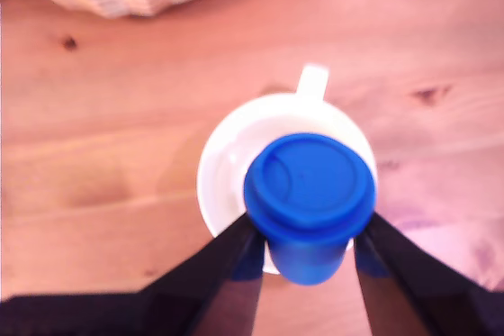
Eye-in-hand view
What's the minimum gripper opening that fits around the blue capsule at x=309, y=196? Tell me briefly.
About 2.9cm across.
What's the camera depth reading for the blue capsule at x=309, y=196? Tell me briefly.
Roughly 9.5cm from the viewpoint.
